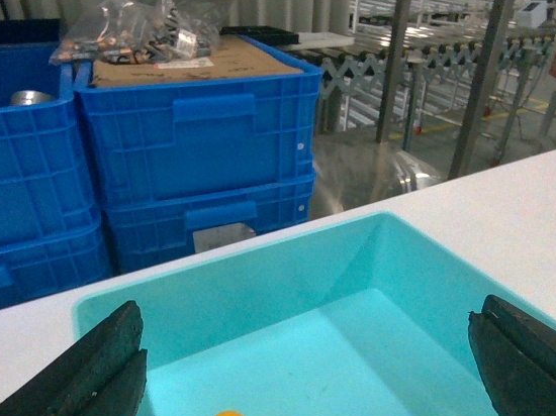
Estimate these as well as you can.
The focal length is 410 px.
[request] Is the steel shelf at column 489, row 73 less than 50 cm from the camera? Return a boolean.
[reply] False
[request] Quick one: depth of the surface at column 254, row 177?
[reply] ~60.6 cm
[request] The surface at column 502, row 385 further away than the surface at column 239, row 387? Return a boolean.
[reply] False
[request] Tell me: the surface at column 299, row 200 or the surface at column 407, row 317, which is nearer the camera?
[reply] The surface at column 407, row 317
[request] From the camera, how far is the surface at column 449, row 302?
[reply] ~37.6 cm
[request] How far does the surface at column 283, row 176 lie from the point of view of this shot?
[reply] ~62.3 cm
